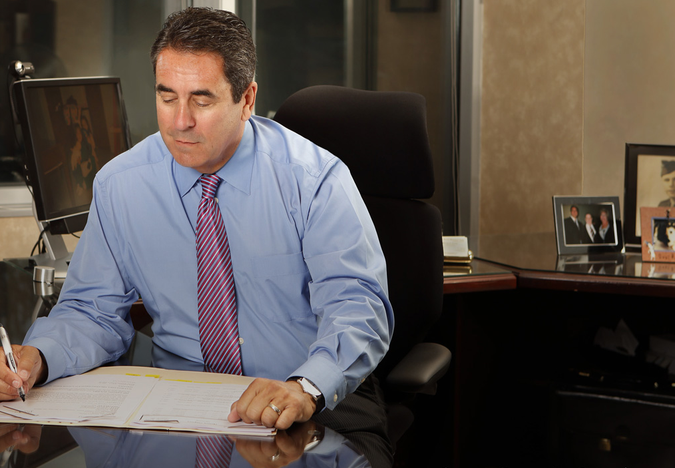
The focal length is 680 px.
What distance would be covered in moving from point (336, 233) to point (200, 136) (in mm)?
305

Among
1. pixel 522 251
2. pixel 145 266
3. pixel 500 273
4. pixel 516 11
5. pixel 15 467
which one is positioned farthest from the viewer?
pixel 516 11

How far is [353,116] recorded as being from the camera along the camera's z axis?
1.50 m

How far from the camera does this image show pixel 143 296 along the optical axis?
1326 millimetres

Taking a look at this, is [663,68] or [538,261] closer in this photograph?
[538,261]

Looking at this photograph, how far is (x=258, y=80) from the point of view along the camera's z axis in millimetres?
2914

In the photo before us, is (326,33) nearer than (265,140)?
No

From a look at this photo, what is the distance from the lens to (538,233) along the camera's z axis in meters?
2.82

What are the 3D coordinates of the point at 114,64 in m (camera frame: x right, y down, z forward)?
(-0.82, -0.62, 2.50)

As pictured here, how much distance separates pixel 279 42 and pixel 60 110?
4.40ft

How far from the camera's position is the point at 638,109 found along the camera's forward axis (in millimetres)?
2673

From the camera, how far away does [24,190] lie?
7.71 feet

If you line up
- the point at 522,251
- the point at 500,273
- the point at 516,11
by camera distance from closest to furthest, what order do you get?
the point at 500,273
the point at 522,251
the point at 516,11

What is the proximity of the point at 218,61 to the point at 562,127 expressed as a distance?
1975 millimetres

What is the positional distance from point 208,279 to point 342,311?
27cm

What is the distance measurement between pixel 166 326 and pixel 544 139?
2.04m

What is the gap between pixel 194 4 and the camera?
8.60ft

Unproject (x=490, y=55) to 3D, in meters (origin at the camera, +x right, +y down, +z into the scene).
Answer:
(0.68, -0.79, 3.02)

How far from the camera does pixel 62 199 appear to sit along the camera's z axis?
179 centimetres

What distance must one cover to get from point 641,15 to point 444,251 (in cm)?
139

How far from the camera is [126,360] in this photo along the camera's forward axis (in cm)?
120

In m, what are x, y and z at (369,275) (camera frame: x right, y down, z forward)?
(0.06, 0.07, 1.22)

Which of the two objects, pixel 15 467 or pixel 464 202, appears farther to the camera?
pixel 464 202
